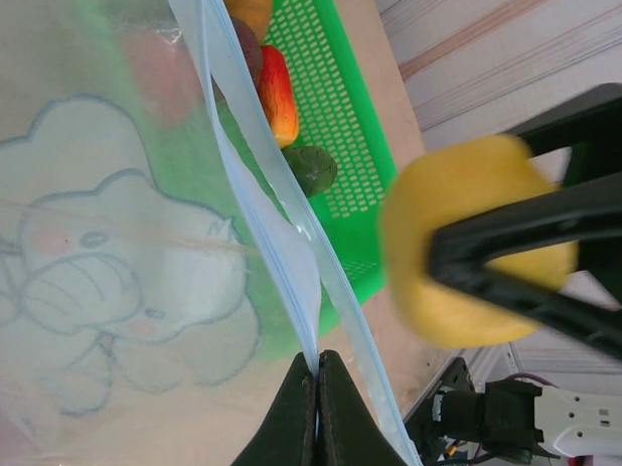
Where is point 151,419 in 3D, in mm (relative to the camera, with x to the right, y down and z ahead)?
(-120, 140, 292)

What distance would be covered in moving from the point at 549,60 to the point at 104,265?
0.684 metres

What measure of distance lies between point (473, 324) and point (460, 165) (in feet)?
0.153

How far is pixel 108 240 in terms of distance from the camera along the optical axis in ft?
0.948

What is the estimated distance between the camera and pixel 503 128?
680 millimetres

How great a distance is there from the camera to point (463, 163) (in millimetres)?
113

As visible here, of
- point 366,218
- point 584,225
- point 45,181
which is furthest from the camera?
point 366,218

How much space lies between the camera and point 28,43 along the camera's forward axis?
28.5 cm

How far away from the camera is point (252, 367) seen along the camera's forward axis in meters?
0.359

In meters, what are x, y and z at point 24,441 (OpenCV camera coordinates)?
(-0.176, 0.128, 0.238)

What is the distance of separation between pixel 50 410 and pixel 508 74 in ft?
2.437

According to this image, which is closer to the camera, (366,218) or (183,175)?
(183,175)

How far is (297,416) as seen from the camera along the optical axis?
6.1 cm

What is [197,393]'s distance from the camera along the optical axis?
0.320m

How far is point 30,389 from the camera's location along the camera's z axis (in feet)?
0.799

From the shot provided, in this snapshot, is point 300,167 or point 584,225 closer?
point 584,225

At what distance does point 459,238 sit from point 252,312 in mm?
294
